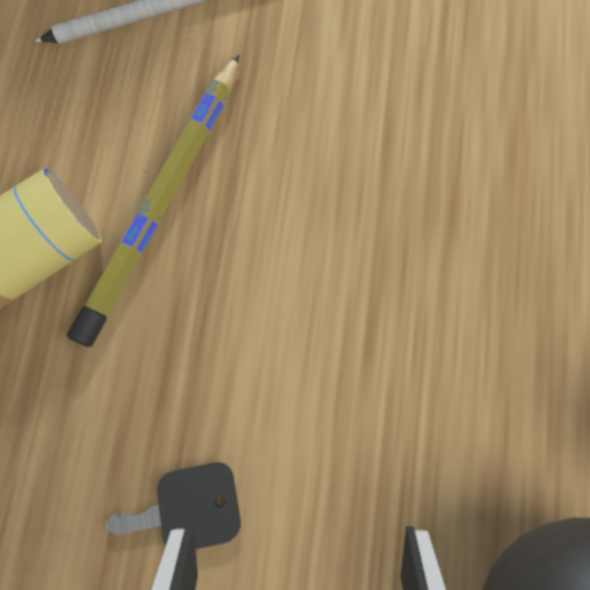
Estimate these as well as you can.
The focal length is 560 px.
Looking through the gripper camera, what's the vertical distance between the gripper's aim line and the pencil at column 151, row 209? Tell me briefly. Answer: I'd say 3.2 centimeters up.
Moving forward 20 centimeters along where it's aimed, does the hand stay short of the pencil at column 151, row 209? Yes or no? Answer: no
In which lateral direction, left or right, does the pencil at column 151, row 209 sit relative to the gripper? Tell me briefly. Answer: Easy: left.
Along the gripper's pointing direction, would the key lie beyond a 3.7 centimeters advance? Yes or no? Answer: yes
